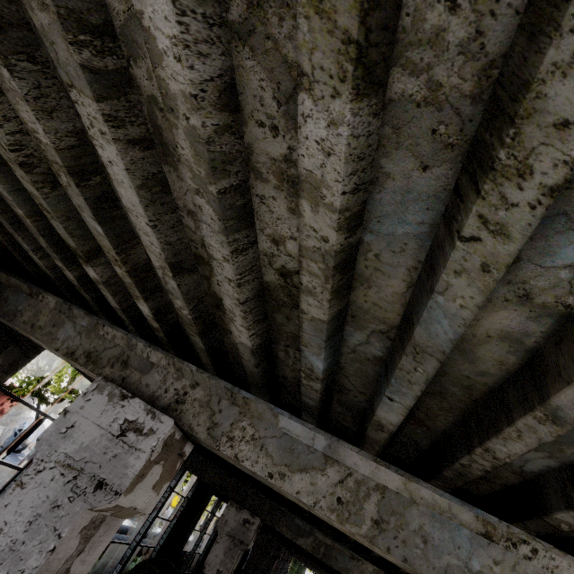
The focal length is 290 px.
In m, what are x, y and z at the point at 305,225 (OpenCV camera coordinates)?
(0.07, -0.23, 1.08)

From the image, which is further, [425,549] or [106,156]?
[425,549]

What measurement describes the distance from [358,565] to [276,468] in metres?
6.09

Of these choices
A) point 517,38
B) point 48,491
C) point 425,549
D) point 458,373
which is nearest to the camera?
point 517,38

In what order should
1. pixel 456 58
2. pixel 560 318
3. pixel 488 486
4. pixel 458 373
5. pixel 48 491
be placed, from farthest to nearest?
pixel 488 486, pixel 48 491, pixel 458 373, pixel 560 318, pixel 456 58

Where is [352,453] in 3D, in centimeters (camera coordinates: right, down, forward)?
(43, 108, 187)

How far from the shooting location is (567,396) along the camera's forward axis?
1046 mm

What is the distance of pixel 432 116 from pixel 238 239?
0.91m

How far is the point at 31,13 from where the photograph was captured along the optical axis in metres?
1.01

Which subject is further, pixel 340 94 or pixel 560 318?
pixel 560 318

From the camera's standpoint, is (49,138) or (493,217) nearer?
(493,217)

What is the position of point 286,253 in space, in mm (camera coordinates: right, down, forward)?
(-2, -172, 1465)

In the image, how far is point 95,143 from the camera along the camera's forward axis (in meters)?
1.33

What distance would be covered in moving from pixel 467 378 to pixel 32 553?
2584 mm

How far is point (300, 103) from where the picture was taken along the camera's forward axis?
801mm

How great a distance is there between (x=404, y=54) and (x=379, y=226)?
0.53 m

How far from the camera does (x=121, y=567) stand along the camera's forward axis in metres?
8.13

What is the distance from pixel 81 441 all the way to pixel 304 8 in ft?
8.75

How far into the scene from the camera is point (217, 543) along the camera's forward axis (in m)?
6.14

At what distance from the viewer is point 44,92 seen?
138 centimetres

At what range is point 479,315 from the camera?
3.88ft

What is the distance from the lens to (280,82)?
95 centimetres

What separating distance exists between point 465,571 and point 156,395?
90.2 inches
